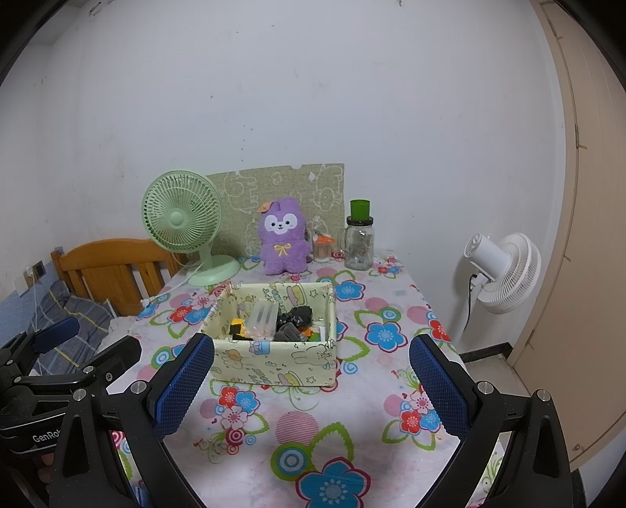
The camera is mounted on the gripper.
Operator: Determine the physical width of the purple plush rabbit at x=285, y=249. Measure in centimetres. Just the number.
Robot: 12.3
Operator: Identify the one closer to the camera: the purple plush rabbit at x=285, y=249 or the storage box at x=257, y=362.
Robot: storage box
